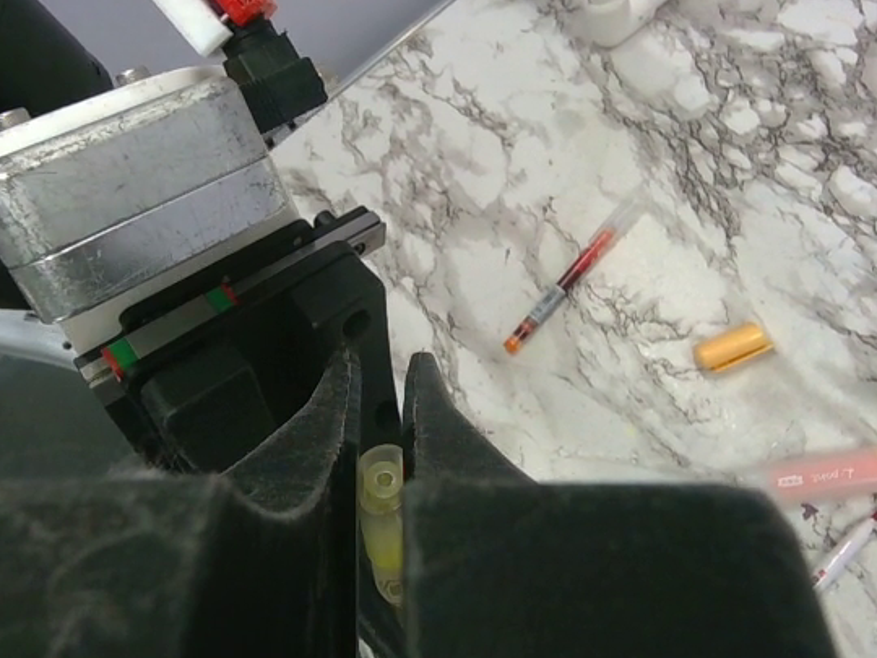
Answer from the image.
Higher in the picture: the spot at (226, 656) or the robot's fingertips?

In the picture, the robot's fingertips appear higher than the spot at (226, 656).

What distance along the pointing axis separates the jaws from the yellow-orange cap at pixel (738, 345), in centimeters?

Estimated 13.8 cm.

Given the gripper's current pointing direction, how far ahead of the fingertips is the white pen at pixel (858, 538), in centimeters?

3.1 cm along the approach axis.

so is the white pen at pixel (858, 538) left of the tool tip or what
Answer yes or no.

no

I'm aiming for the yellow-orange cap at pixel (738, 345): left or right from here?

Right, that's it.

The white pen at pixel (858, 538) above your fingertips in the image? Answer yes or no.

No.

